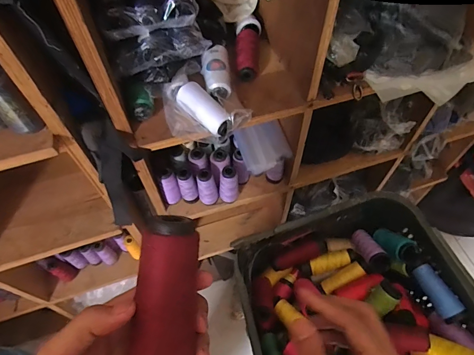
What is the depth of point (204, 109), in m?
0.535
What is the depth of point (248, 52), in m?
0.634
